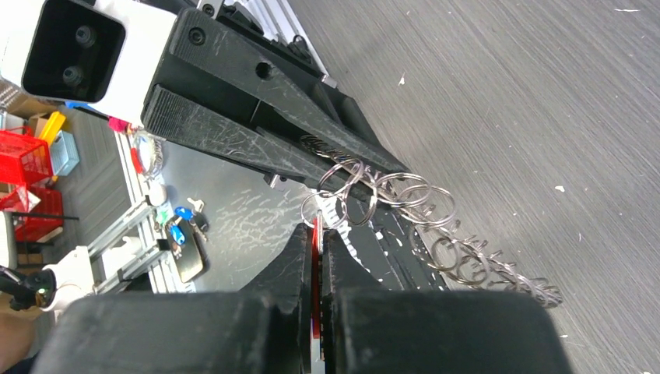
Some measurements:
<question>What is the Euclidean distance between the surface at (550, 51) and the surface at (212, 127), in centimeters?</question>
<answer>50.1</answer>
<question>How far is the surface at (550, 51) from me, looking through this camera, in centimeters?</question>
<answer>46.1</answer>
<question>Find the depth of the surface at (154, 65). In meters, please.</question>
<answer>0.164</answer>
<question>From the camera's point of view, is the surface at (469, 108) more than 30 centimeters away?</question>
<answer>Yep.</answer>
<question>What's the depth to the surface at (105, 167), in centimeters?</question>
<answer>232.4</answer>
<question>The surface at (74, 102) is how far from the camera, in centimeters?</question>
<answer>15.3</answer>
